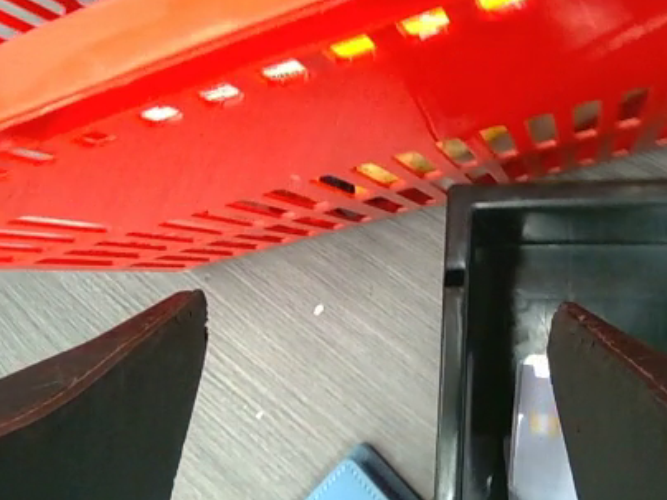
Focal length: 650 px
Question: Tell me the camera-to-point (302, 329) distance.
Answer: It's about 33.5 centimeters away.

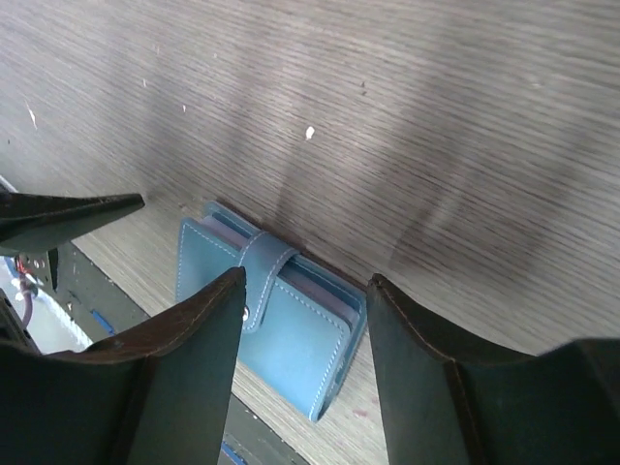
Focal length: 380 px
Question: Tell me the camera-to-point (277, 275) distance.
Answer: It's about 16.9 centimeters away.

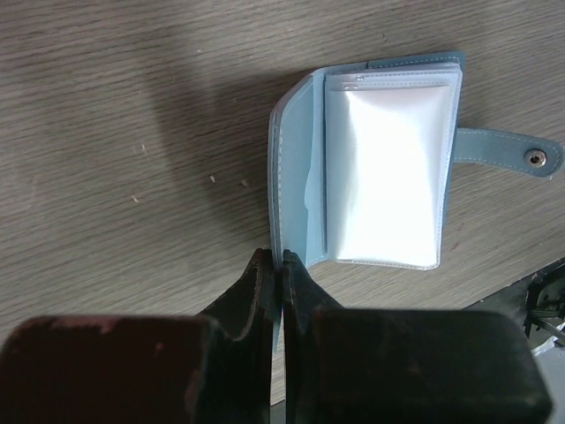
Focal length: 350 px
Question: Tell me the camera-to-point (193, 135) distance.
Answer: It's about 14.8 centimeters away.

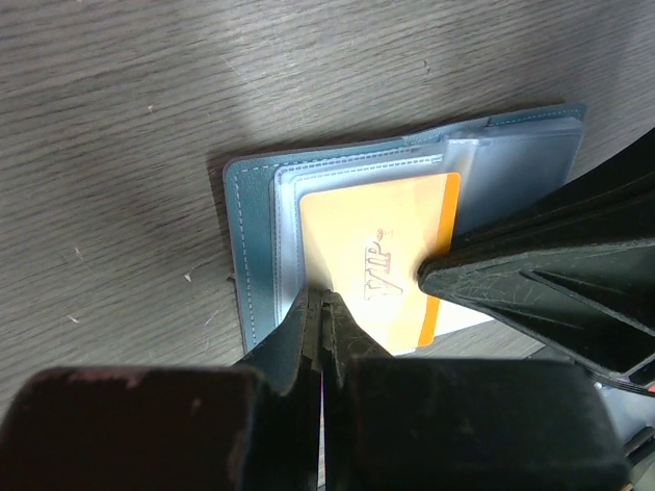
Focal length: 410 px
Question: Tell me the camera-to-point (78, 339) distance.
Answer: It's about 12.4 centimeters away.

